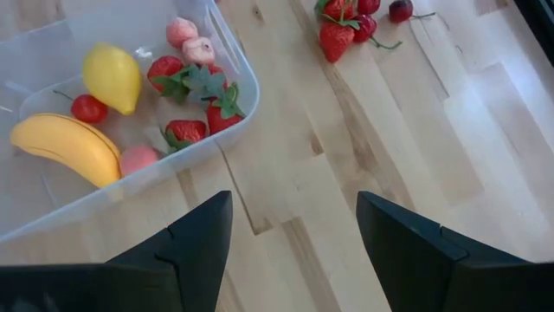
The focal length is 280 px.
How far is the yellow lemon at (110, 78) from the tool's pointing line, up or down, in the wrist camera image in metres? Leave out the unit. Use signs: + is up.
0.035

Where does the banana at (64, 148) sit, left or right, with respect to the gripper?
left

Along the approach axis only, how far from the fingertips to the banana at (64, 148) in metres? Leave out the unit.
0.102

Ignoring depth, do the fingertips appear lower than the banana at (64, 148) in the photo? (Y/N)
Y.

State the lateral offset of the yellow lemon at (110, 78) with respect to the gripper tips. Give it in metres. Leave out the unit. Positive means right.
-0.139

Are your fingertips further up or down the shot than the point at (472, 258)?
Up.

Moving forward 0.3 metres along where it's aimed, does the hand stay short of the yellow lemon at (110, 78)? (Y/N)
N.

